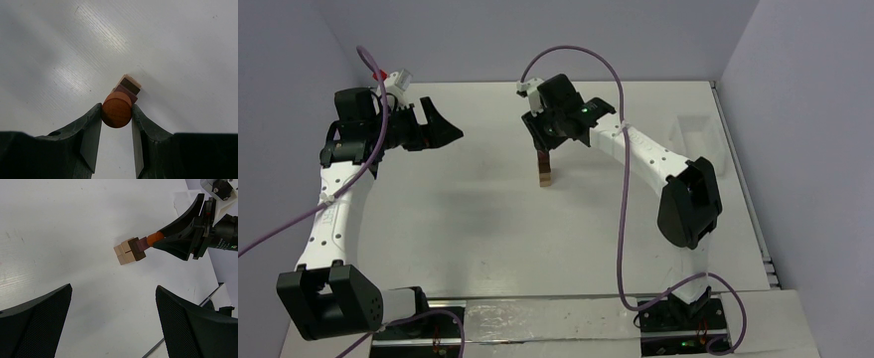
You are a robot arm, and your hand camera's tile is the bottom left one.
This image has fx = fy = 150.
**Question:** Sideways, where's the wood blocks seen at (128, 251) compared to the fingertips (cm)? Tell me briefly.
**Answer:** It comes to 3.1 cm to the right.

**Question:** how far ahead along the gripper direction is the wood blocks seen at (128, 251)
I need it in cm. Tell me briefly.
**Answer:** Something like 21.8 cm.

